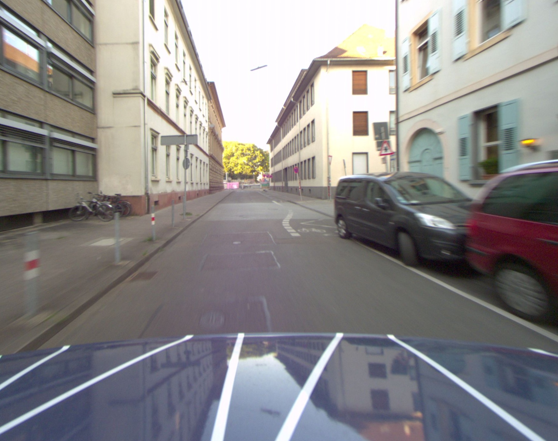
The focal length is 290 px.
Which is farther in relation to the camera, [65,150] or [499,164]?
[65,150]

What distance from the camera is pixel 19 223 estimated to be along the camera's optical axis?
828cm

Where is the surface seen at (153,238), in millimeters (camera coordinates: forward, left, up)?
(7590, 3436, -485)

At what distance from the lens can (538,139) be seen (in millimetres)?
7310

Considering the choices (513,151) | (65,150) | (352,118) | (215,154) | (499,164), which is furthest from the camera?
(215,154)

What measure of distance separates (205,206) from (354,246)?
14.7 m

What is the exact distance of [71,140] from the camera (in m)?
10.3

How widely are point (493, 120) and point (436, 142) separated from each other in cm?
212

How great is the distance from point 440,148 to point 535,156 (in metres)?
3.65

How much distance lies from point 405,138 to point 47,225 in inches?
561

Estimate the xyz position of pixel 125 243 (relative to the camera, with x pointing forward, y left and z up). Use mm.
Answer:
(7788, 4359, -638)

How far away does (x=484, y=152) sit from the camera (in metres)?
9.05

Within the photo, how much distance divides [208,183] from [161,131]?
23.1 metres

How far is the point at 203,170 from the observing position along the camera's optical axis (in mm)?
33806

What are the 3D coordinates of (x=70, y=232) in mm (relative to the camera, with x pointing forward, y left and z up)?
(8958, 6996, -418)

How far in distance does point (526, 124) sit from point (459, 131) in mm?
2117

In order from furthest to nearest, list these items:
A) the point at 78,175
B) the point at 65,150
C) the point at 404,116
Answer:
1. the point at 404,116
2. the point at 78,175
3. the point at 65,150

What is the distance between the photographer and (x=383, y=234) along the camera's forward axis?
630cm

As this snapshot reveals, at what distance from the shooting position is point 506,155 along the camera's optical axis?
8.06m

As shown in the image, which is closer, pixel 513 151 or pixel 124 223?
pixel 513 151

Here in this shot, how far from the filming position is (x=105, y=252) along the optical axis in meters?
6.66

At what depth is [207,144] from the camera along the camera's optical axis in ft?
127

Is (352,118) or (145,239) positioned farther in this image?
(352,118)
